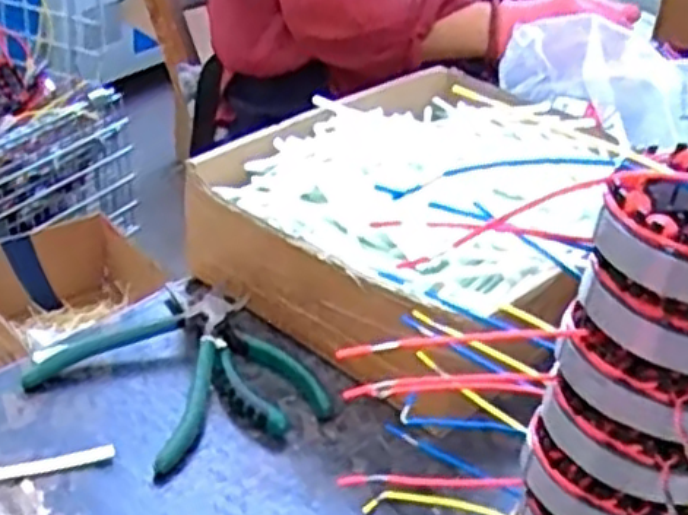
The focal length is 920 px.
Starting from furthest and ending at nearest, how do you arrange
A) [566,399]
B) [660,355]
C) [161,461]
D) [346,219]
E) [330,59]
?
1. [330,59]
2. [346,219]
3. [161,461]
4. [566,399]
5. [660,355]

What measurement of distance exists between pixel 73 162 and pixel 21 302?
0.921 ft

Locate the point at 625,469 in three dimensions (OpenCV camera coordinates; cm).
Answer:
(11.6, 8.8, 39.1)

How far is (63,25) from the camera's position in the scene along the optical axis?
1.421 m

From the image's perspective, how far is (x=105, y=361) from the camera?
0.576 metres

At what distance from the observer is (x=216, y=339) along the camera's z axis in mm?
575

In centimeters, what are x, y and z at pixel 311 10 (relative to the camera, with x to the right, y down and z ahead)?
(-3.4, -25.9, 97.4)

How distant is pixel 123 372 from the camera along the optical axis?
22.85 inches

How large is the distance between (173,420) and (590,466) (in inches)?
9.55

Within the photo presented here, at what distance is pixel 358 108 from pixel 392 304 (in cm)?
25.4

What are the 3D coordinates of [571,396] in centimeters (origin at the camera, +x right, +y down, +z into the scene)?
(9.8, 6.0, 40.5)

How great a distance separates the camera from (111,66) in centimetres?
212.4

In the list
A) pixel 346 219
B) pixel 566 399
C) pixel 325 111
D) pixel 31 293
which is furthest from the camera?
pixel 31 293

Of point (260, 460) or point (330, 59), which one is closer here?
point (260, 460)

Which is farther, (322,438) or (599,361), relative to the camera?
(322,438)

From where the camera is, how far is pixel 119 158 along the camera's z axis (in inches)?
57.83

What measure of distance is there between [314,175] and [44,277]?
0.719 m

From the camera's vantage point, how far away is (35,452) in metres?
0.502

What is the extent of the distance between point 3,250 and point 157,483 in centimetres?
76.3

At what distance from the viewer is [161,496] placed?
49.3 cm

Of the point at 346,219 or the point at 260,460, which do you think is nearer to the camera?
the point at 260,460

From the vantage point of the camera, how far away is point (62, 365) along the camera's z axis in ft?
1.848

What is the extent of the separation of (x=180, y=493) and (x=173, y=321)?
0.130 metres
